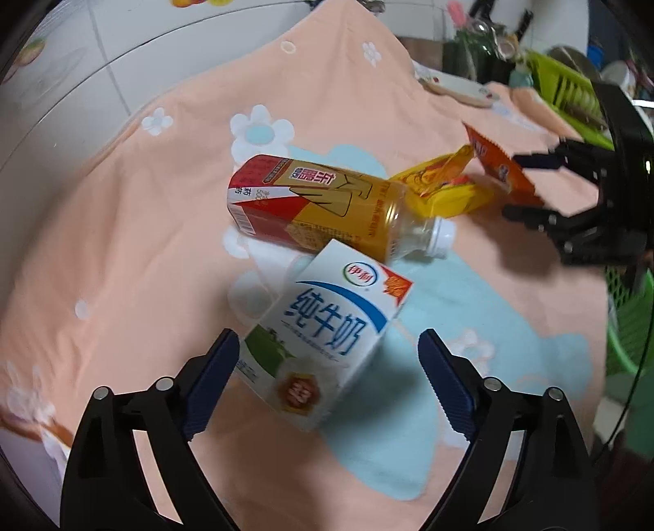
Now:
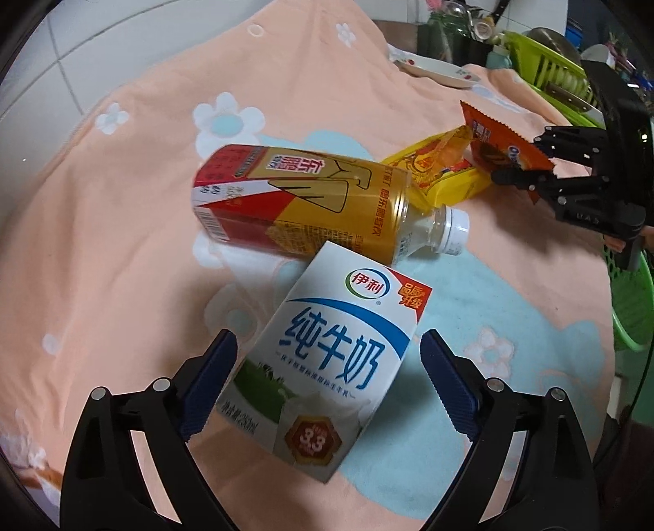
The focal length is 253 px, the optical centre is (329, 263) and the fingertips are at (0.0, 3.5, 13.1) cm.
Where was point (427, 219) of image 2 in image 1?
[420, 226]
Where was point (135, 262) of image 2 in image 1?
[170, 247]
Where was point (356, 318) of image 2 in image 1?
[348, 300]
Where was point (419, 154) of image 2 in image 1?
[427, 170]
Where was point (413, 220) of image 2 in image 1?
[403, 226]
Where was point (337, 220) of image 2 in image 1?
[341, 223]
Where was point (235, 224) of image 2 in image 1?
[261, 221]
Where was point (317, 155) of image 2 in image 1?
[330, 169]
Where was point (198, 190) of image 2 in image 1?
[233, 190]
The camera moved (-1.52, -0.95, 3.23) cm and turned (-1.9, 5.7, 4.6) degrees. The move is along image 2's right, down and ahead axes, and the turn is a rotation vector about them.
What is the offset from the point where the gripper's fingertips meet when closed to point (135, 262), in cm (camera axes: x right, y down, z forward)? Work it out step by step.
Same point in image 1: (170, 247)
Lens distortion: too large to triangulate
Depth by eye ≈ 18.3 cm
Right of the camera ≈ -17.9 cm
Down from the camera ≈ -0.1 cm
Offset = (right, down, depth) − fingertips = (-17.9, -0.1, 18.3) − (0.0, 3.5, 13.1) = (-17.9, -3.6, 5.2) cm
Between the fingers? no
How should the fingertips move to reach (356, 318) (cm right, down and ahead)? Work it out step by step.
Same point in image 1: (348, 300)
Lens distortion: small
Without the rotation = (348, 300) rotated by (1.9, -5.7, -4.6) degrees = (325, 291)
Parallax in x = 325 − 356 = -31 px
Pixels from centre = 325 − 329 = -4 px
Depth = (focal length × move right − pixels from centre × move ahead) ÷ parallax = (253 × (-1.52) − (-4) × 3.23) ÷ (-31) = (-384.56 − (-12.92)) ÷ (-31) = -371.64 ÷ (-31) = 12.0 cm
Right of the camera = (x − centre x) × depth ÷ focal length = (356 − 329) × 12.0 ÷ 253 = 1.3 cm
Down from the camera = (y − centre y) × depth ÷ focal length = (318 − 263) × 12.0 ÷ 253 = 2.6 cm
Offset = (right, down, depth) − fingertips = (1.3, 2.6, 12.0) − (0.0, 3.5, 13.1) = (1.3, -0.9, -1.1) cm
Between the fingers? maybe
